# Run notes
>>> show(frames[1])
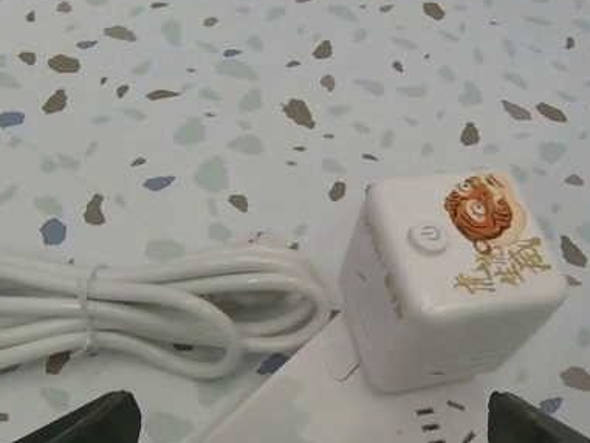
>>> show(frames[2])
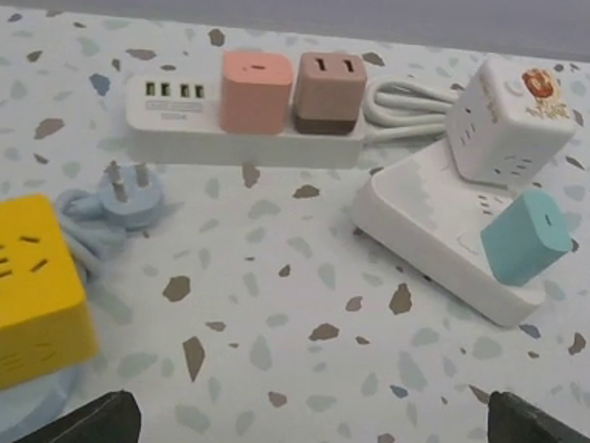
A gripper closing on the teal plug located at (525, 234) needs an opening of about 5.3 cm.
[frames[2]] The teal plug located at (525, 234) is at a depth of 35.2 cm.
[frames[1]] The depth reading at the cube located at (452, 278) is 18.2 cm.
